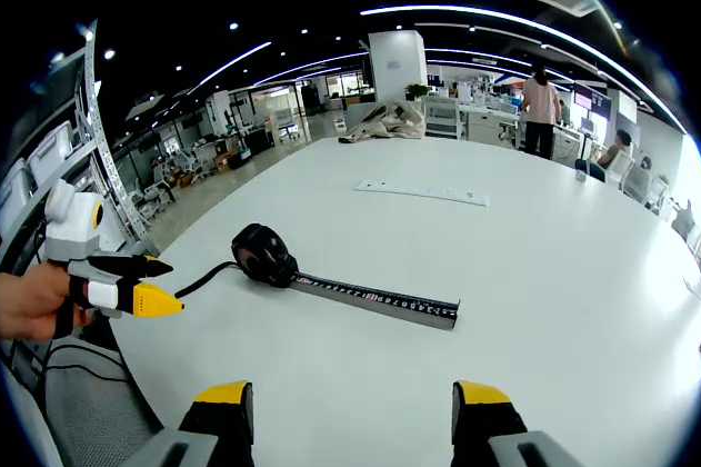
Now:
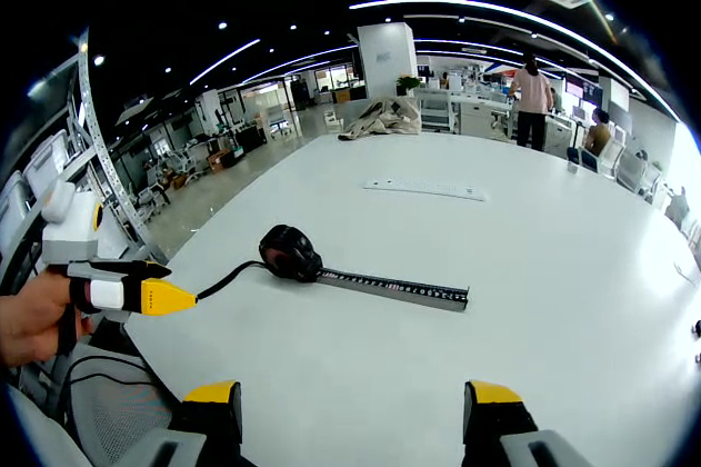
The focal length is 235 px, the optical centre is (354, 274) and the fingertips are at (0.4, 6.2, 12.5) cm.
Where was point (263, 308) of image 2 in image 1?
[234, 312]
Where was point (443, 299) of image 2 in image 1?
[429, 314]
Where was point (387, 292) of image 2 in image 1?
[365, 303]
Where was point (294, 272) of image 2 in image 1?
[267, 276]
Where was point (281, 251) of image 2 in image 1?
[252, 252]
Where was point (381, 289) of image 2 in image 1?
[360, 299]
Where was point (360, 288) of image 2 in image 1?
[337, 297]
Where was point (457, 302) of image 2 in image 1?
[445, 318]
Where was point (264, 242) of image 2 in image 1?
[236, 242]
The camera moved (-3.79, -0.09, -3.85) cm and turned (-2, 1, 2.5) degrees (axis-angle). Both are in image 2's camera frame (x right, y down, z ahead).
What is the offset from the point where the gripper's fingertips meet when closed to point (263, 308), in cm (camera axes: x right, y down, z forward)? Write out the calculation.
Match in image 1: (234, 312)
Lens distortion: too large to triangulate
Depth: about 34.6 cm
Right of the camera: about -14.2 cm
Down from the camera: about 5.3 cm
From the fingertips = (right, down, depth) - fingertips = (-14.2, 5.3, 34.6) - (0.4, 6.2, 12.5) = (-14.6, -0.9, 22.1) cm
Would the fingertips close on that exact spot? no
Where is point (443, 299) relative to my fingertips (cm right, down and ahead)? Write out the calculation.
Match in image 1: (429, 314)
Lens distortion: too large to triangulate
Depth: about 28.9 cm
Right of the camera: about 11.6 cm
Down from the camera: about 3.2 cm
From the fingertips = (right, down, depth) - fingertips = (11.6, 3.2, 28.9) - (0.4, 6.2, 12.5) = (11.2, -3.0, 16.4) cm
Would the fingertips close on that exact spot? no
